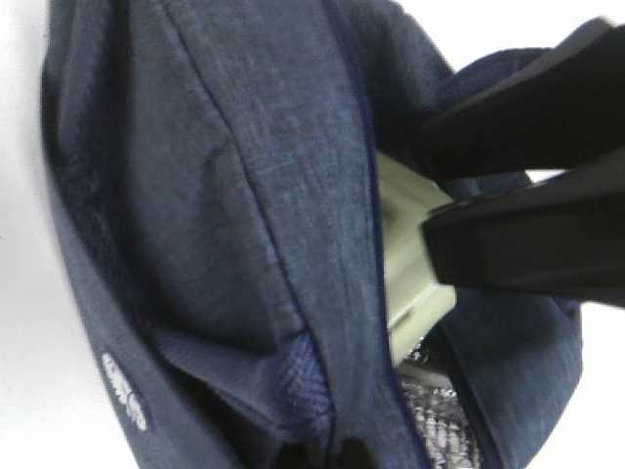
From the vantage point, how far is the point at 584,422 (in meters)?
0.389

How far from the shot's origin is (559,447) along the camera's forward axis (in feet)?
1.221

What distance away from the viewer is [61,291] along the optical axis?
0.277 meters

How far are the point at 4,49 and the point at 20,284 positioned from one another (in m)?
0.148

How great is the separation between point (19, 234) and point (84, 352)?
78mm

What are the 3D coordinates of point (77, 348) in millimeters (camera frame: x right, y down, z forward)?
(-132, 73, 273)

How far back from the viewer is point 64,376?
0.269m

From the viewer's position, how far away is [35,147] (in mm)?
292

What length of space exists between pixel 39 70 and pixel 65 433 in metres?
0.214

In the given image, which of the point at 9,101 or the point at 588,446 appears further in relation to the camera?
the point at 588,446

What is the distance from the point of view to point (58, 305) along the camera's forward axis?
275mm

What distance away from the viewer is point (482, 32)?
1.516ft

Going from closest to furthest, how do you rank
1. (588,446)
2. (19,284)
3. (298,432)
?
(298,432)
(19,284)
(588,446)

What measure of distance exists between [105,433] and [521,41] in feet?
1.584

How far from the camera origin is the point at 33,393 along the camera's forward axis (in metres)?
0.263

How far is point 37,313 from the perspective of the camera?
0.271 meters

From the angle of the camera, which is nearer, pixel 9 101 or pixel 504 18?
pixel 9 101

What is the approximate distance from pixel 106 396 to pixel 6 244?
10.3 centimetres

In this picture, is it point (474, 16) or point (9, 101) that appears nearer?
point (9, 101)

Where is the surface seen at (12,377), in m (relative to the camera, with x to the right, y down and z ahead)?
(-0.162, 0.086, 0.261)

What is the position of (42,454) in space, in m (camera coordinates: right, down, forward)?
(-0.144, 0.126, 0.258)

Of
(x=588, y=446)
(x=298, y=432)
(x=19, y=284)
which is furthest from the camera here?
(x=588, y=446)
